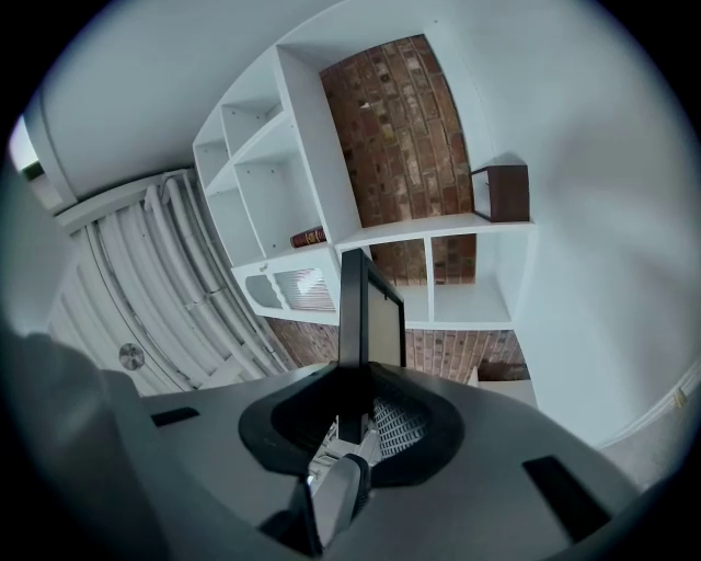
**Question:** Given 40 cm, is the spot at pixel [216, 186] nearer the camera than that? Answer yes or no.
**Answer:** no

**Question:** Between the spot at pixel [382, 320] and the book seen at [307, 237], what's closest to the camera?
**Answer:** the spot at pixel [382, 320]

**Question:** Estimate the camera's range to the spot at pixel [253, 358]. Answer in cm.
**Answer:** around 154.4 cm

**Question:** Depth check: which is nearer the camera, the spot at pixel [296, 158] or the spot at pixel [425, 142]?
**Answer:** the spot at pixel [425, 142]

